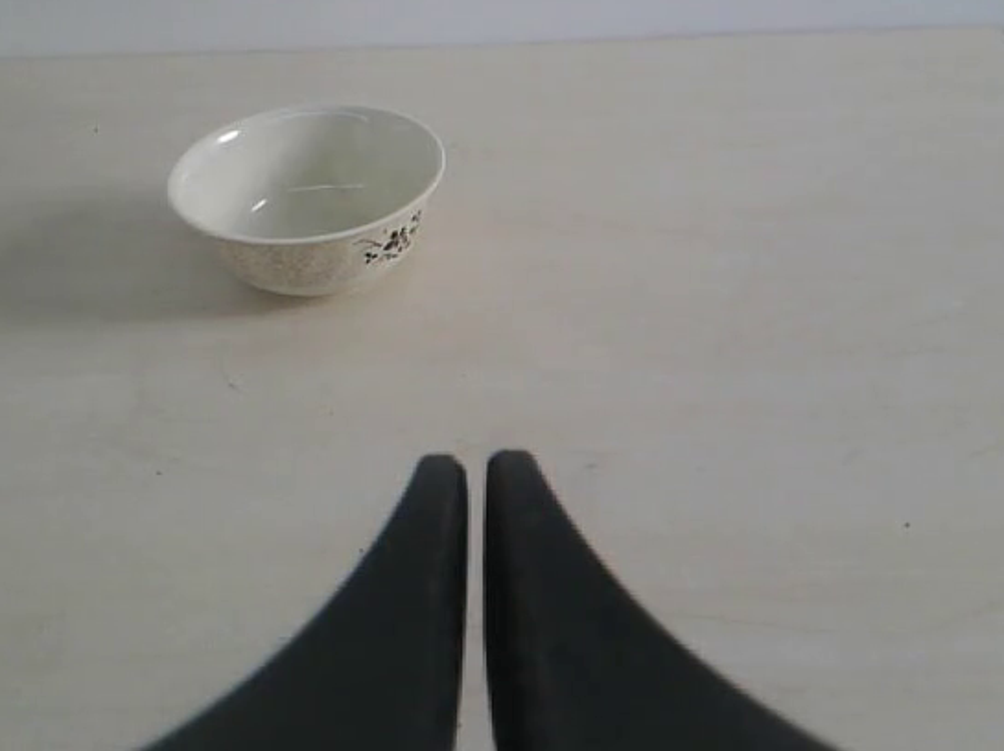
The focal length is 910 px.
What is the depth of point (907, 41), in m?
0.66
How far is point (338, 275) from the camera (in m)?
0.39
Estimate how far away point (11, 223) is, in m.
0.48
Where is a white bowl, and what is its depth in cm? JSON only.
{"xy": [308, 192], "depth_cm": 47.4}
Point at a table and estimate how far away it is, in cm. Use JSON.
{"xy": [776, 332], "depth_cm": 40.1}
